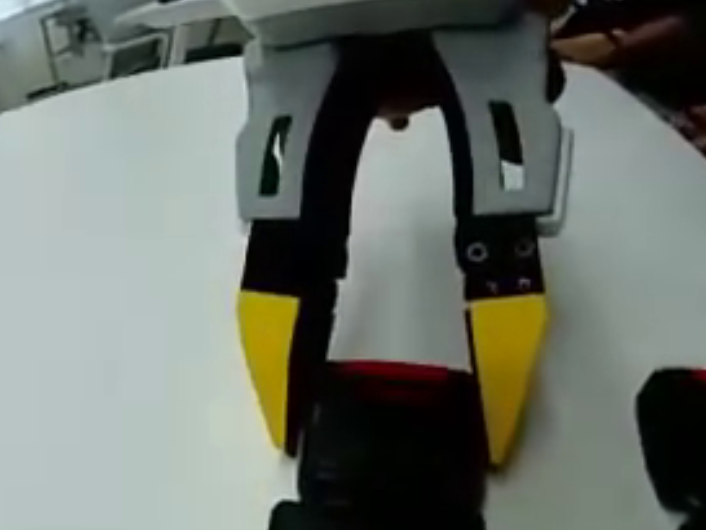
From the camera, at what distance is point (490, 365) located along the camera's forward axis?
143 mm

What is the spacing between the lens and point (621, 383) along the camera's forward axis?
18.1 centimetres

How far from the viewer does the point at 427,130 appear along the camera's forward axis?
38.6 centimetres

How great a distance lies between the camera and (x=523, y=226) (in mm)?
144

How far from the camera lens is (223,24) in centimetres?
222.9

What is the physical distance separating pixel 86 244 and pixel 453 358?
211mm

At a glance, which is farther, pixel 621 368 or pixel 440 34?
pixel 621 368

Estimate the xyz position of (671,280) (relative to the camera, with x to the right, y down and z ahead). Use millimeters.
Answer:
(153, -2, 237)

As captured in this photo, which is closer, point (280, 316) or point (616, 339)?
point (280, 316)

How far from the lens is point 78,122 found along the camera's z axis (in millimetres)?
504

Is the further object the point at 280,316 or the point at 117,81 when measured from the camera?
the point at 117,81

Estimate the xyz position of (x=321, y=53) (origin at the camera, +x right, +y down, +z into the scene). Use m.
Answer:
(-0.010, -0.070, 0.169)

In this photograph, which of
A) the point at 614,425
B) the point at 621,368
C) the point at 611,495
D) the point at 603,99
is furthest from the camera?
the point at 603,99

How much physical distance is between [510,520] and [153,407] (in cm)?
12.6

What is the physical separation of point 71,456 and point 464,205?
15.1 centimetres

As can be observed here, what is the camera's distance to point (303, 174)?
0.546 ft

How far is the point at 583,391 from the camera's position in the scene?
179mm

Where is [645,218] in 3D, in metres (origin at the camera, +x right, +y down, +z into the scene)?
(0.166, -0.037, 0.288)

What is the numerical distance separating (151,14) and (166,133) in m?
1.588

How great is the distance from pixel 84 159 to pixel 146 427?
31.1cm

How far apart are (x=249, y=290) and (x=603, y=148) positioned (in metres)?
0.316

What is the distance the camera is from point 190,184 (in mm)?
330

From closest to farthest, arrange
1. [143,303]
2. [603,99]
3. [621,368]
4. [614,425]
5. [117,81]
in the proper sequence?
[614,425], [621,368], [143,303], [603,99], [117,81]
